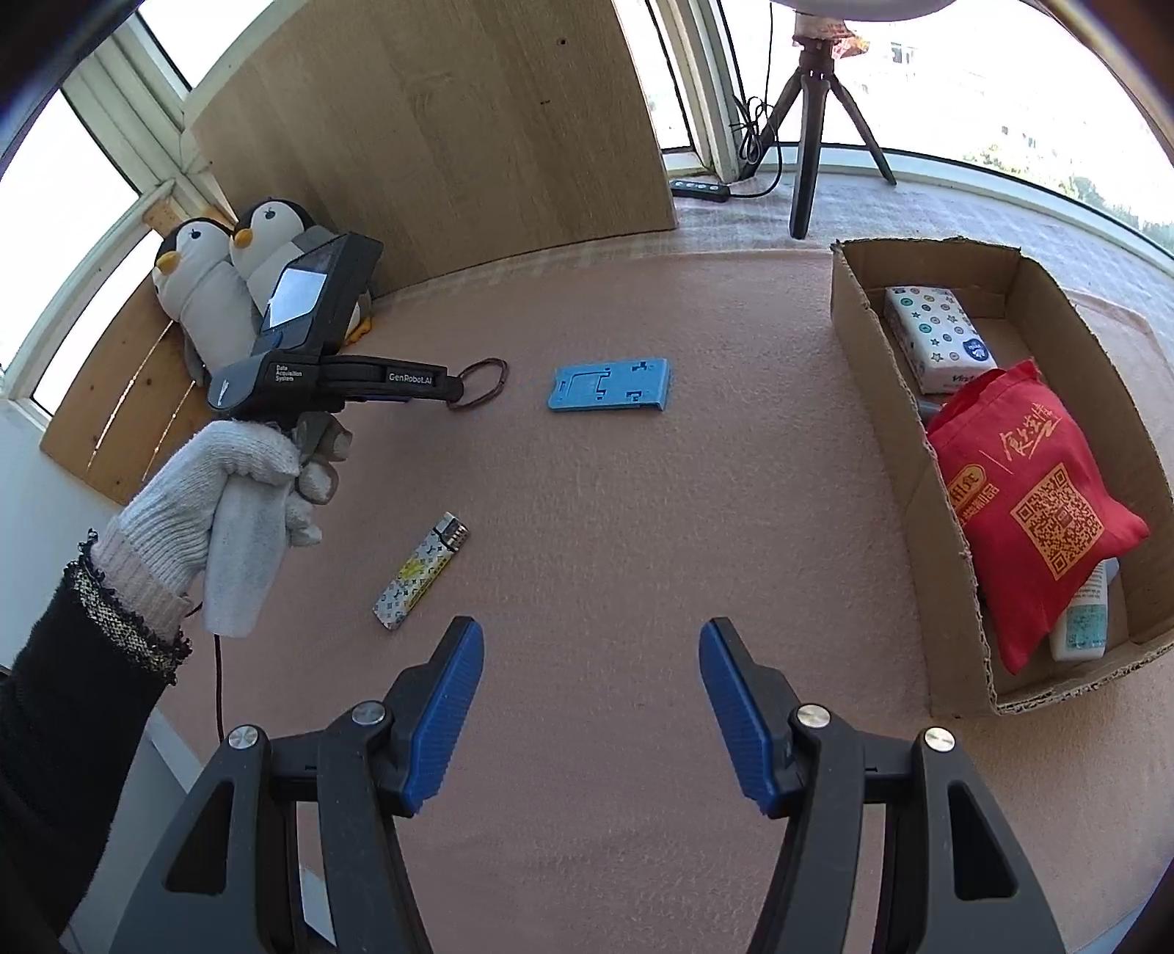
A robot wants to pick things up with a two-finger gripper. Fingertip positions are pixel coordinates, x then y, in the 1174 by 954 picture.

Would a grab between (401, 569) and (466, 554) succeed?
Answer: No

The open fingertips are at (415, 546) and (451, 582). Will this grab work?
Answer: Yes

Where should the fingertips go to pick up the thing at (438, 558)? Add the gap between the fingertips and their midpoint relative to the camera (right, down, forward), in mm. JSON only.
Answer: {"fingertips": [[387, 632], [464, 516]], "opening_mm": 90, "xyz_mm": [-103, 41, 269]}

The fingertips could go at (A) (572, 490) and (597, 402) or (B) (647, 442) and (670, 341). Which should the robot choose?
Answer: B

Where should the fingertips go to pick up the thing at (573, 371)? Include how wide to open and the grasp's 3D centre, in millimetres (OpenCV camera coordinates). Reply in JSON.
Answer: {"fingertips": [[599, 424], [616, 357]], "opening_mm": 58, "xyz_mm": [13, -78, 287]}

